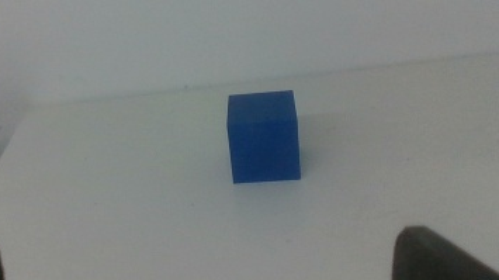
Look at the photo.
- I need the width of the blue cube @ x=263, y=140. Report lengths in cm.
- 4.9cm.
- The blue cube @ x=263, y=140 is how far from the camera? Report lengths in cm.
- 45.7cm.
